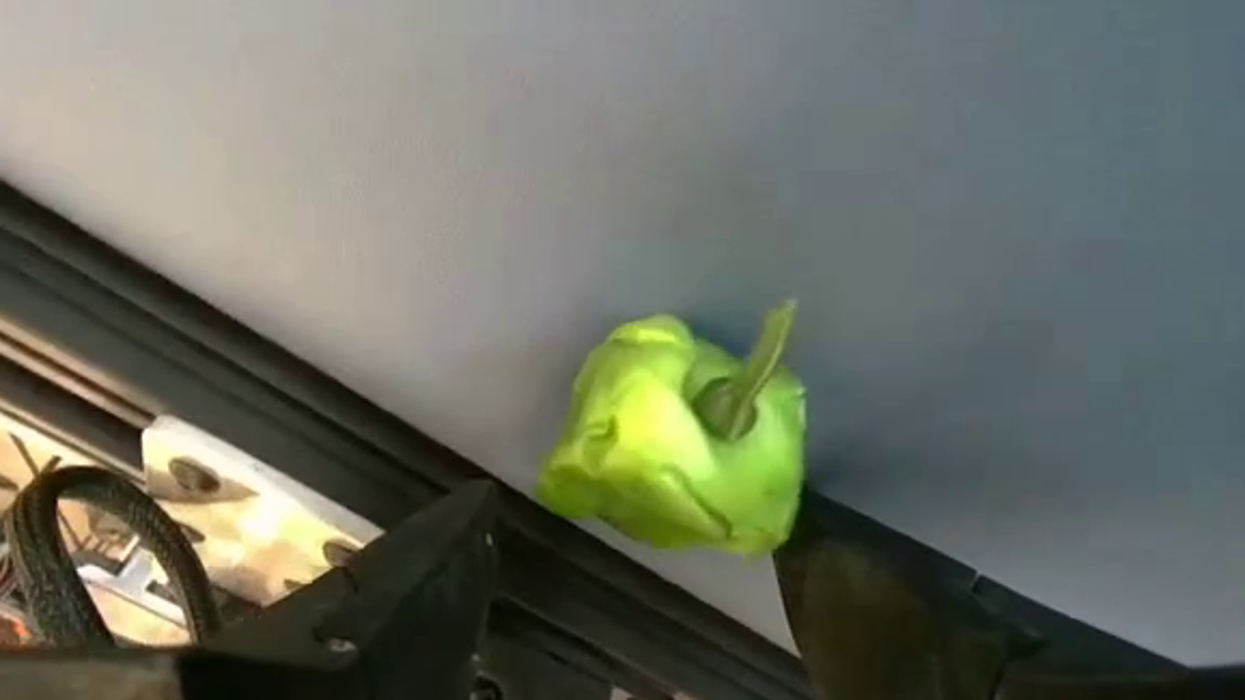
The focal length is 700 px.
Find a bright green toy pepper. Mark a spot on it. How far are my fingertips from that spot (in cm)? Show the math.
Where the fingertips would meet: pixel (642, 514), depth ≈ 11.0 cm
Bright green toy pepper: pixel (679, 436), depth ≈ 8.3 cm
Forward = object depth - fingertip depth = 8.3 - 11.0 = -2.7 cm
Right of the fingertips ≈ 0.2 cm
Down from the fingertips ≈ -1.4 cm
Straight-line distance = sqrt(forward^2 + right^2 + down^2) = sqrt((-2.7)^2 + 0.2^2 + (-1.4)^2) = 3.0 cm
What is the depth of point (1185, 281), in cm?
6.1
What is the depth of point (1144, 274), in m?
0.061
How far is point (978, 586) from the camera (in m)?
0.072
